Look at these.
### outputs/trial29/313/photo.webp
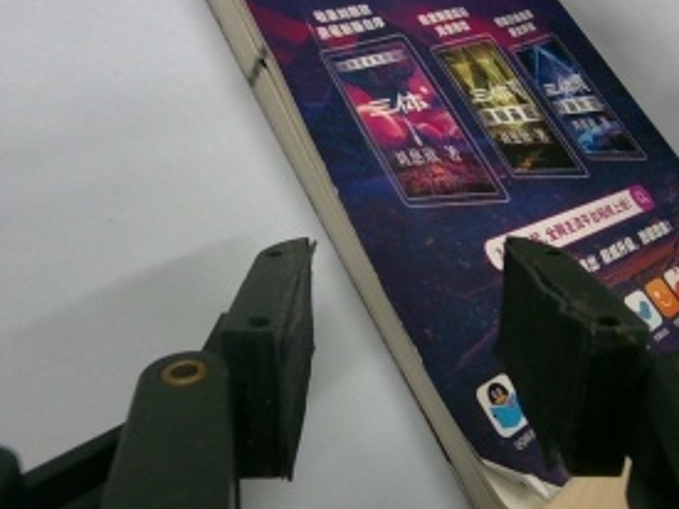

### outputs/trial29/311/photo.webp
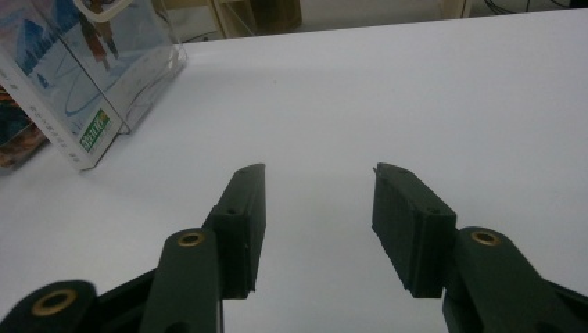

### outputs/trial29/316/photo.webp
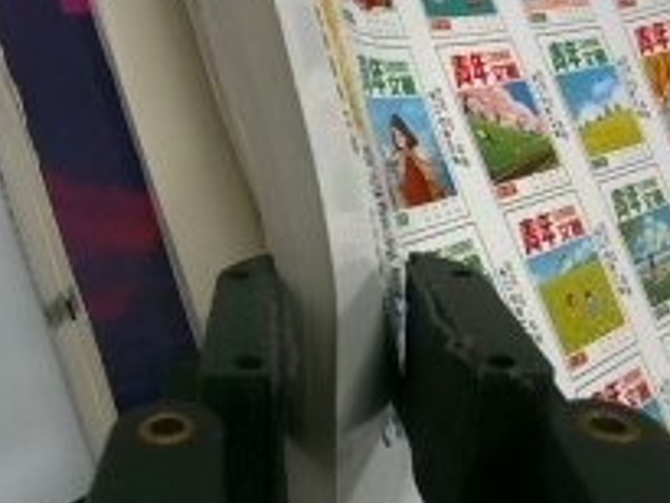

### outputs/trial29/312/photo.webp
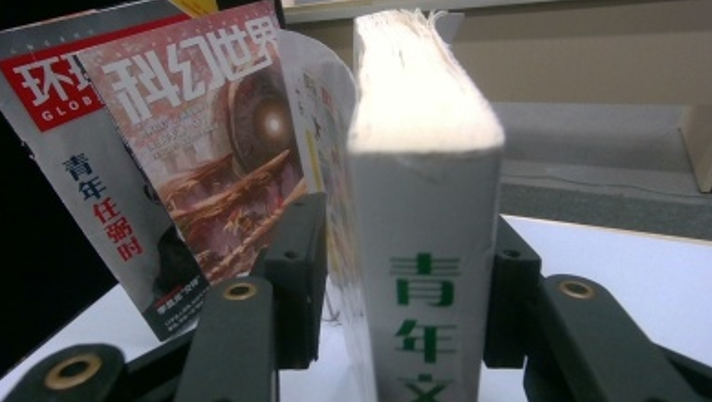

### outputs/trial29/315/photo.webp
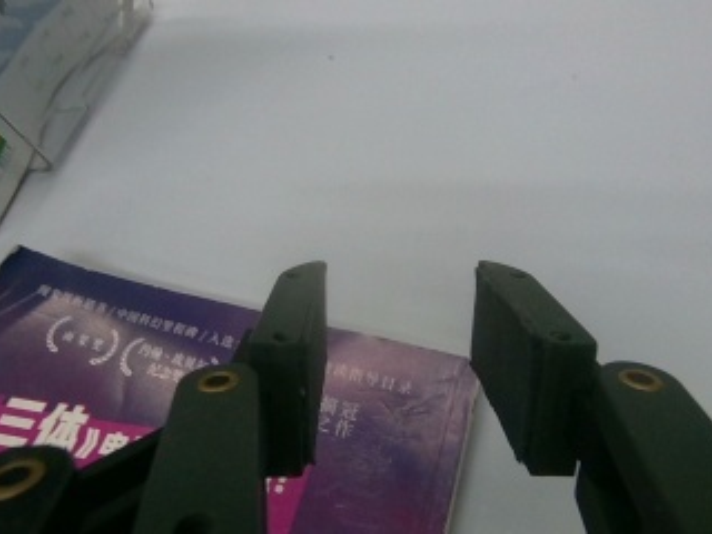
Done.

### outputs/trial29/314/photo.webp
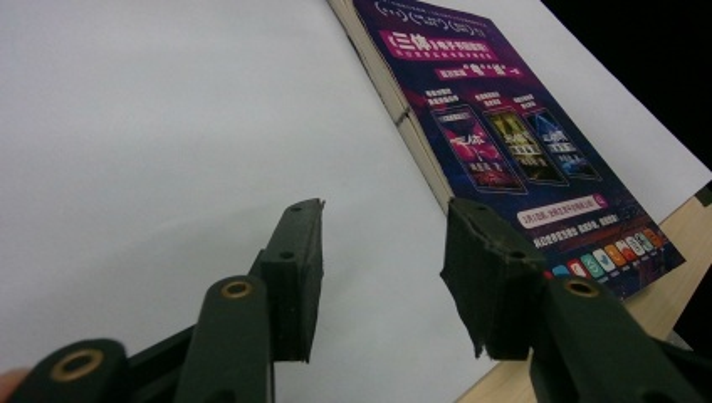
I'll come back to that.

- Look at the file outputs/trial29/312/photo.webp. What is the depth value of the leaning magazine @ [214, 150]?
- 0.314 metres
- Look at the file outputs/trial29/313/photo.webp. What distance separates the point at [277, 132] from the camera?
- 0.152 metres
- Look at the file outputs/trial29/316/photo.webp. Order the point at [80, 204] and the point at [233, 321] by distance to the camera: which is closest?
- the point at [233, 321]
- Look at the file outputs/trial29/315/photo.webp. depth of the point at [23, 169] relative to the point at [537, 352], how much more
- 0.177 metres
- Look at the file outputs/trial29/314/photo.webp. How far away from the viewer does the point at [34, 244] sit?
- 0.106 metres
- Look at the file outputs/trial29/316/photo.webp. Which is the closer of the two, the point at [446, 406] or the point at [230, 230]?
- the point at [446, 406]
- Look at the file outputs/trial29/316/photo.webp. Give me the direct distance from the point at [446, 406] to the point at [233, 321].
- 0.027 metres
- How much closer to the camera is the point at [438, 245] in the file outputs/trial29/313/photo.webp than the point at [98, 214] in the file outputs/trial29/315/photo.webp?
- 0.080 metres
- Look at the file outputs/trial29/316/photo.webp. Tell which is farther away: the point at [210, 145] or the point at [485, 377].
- the point at [210, 145]
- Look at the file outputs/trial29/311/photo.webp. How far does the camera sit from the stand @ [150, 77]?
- 0.346 metres
